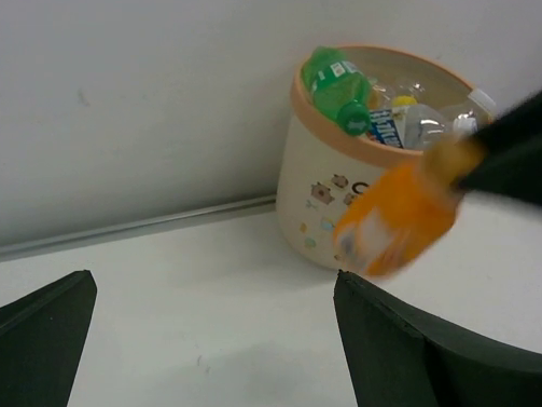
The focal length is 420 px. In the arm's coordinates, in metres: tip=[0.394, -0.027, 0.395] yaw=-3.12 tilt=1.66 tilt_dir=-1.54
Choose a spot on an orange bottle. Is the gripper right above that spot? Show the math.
Orange bottle: at (393, 219)
Going straight down, the gripper lands: below the image
Error right in the image ≈ 0.128 m
Error up in the image ≈ 0.119 m
Image right, in the arm's axes = (cos(yaw), sin(yaw)) = (cos(-3.12), sin(-3.12)) = (-1.000, -0.022)
Image up, in the arm's axes = (-sin(yaw), cos(yaw)) = (0.022, -1.000)
Move = error right × image right + error up × image up = 0.128 × (-1.000, -0.022) + 0.119 × (0.022, -1.000) = (-0.125, -0.122) m
New position = tip + move = (0.394, -0.027) + (-0.125, -0.122) = (0.269, -0.149) m
Length of the move = √((-0.125)² + (-0.122)²) = 0.175 m
Lined up (within 0.02 m)? 0.175 ≥ 0.02, so no
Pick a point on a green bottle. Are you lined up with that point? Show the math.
Green bottle: at (332, 77)
Going straight down, the gripper lands: below the image
Error right in the image ≈ 0.129 m
Error up in the image ≈ 0.353 m
Image right, in the arm's axes = (cos(yaw), sin(yaw)) = (cos(-3.12), sin(-3.12)) = (-1.000, -0.022)
Image up, in the arm's axes = (-sin(yaw), cos(yaw)) = (0.022, -1.000)
Move = error right × image right + error up × image up = 0.129 × (-1.000, -0.022) + 0.353 × (0.022, -1.000) = (-0.121, -0.356) m
New position = tip + move = (0.394, -0.027) + (-0.121, -0.356) = (0.273, -0.383) m
Length of the move = √((-0.121)² + (-0.356)²) = 0.376 m
Lined up (within 0.02 m)? 0.376 ≥ 0.02, so no
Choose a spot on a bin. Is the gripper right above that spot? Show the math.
Bin: at (311, 189)
Going straight down, the gripper lands: below the image
Error right in the image ≈ 0.132 m
Error up in the image ≈ 0.337 m
Image right, in the arm's axes = (cos(yaw), sin(yaw)) = (cos(-3.12), sin(-3.12)) = (-1.000, -0.022)
Image up, in the arm's axes = (-sin(yaw), cos(yaw)) = (0.022, -1.000)
Move = error right × image right + error up × image up = 0.132 × (-1.000, -0.022) + 0.337 × (0.022, -1.000) = (-0.125, -0.340) m
New position = tip + move = (0.394, -0.027) + (-0.125, -0.340) = (0.269, -0.367) m
Length of the move = √((-0.125)² + (-0.340)²) = 0.362 m
Lined up (within 0.02 m)? 0.362 ≥ 0.02, so no
